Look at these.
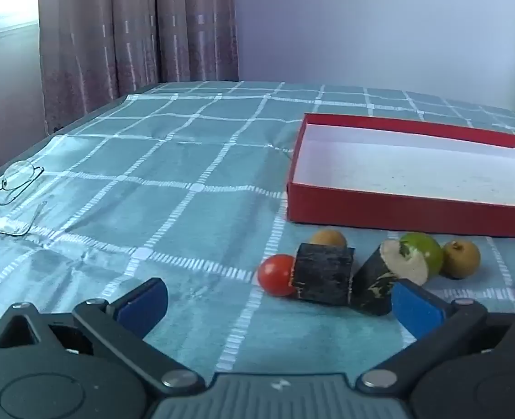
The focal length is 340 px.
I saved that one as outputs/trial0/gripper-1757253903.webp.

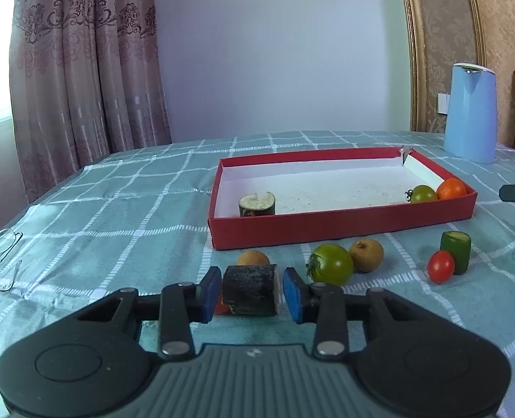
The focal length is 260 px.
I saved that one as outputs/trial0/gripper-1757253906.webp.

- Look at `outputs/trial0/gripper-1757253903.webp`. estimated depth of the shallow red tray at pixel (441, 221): 0.238 meters
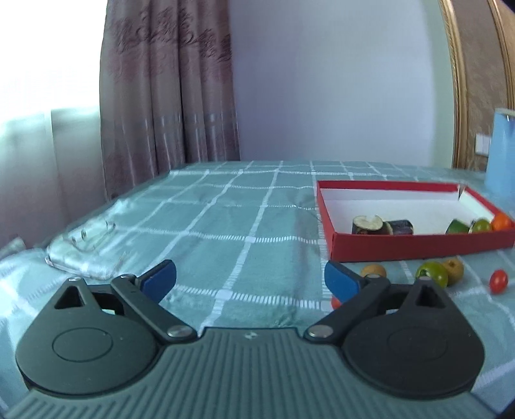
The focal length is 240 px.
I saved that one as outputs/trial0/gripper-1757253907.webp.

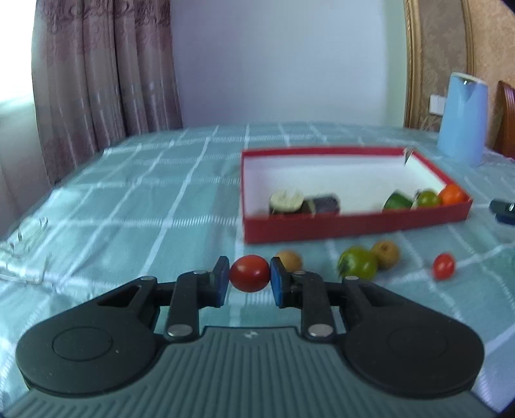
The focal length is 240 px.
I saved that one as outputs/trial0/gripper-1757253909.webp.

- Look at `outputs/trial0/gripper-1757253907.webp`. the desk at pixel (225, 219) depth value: 0.353 meters
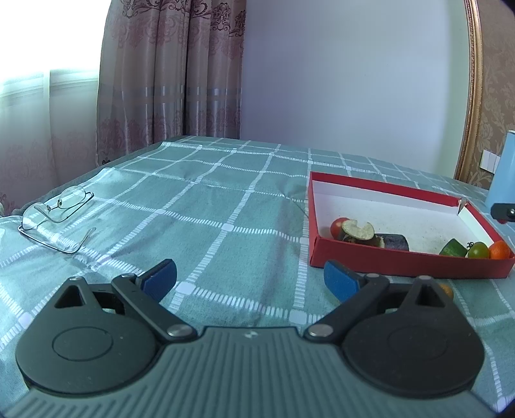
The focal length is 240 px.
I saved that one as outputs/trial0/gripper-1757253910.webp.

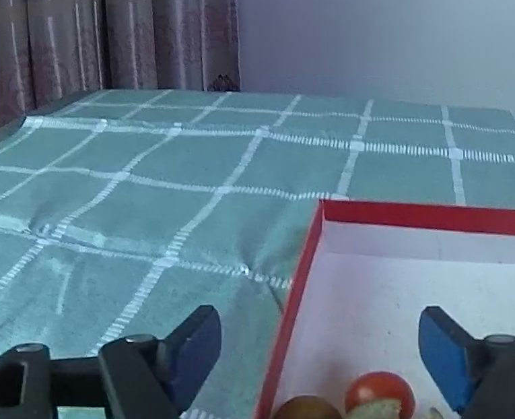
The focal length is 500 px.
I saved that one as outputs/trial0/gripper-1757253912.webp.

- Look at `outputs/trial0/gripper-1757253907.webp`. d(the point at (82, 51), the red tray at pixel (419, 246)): 1.129 meters
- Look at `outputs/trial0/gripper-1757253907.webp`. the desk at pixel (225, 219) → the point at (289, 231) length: 0.100 meters
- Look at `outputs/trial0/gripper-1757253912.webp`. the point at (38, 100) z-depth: 0.839 meters
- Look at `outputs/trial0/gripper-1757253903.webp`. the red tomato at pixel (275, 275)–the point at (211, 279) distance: 0.045 meters
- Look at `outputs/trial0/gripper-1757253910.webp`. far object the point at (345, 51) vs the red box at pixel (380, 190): The point at (345, 51)
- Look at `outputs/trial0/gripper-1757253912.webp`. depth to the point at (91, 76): 0.906 meters
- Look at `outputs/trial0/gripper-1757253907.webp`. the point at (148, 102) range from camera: 0.823 meters
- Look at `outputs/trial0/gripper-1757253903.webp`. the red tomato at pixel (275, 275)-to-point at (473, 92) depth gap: 0.783 meters
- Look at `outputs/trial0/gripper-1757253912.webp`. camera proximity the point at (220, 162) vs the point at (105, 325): The point at (105, 325)
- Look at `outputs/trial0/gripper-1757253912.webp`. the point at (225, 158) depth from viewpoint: 0.436 meters
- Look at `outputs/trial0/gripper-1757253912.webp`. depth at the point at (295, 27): 1.201 meters
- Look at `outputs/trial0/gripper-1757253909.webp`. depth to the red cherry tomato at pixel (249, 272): 0.128 meters
